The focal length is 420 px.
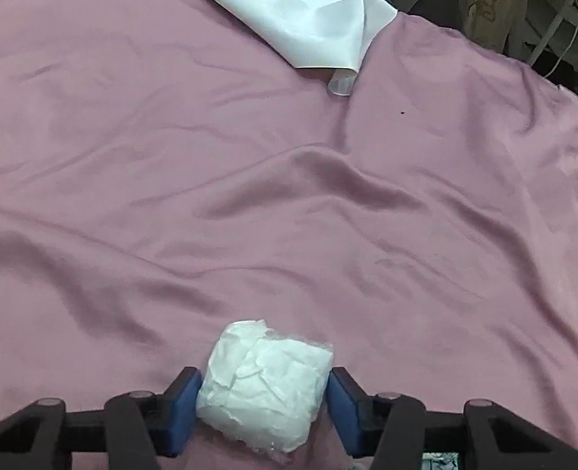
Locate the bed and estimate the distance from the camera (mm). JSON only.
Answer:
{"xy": [215, 194], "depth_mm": 203}

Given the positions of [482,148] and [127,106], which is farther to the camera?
[482,148]

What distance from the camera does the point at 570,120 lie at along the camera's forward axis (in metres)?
0.365

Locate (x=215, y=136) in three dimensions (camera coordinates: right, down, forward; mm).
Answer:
(-41, -55, 228)

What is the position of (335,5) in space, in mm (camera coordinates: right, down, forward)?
(42, -198, 320)

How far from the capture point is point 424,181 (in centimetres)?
24.3

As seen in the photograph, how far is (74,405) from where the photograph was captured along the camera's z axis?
0.136 m

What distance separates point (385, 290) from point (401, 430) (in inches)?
4.58

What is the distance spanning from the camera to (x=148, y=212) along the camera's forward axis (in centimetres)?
19.0

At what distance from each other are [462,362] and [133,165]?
0.190m

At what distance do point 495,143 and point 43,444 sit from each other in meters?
0.312

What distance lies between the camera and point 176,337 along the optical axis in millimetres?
160

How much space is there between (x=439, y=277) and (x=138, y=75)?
21.9 centimetres

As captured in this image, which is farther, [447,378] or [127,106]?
[127,106]

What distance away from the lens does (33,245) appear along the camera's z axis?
16.2cm

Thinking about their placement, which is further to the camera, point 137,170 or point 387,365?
point 137,170

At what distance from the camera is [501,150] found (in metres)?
0.273

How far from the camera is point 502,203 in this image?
24.3cm
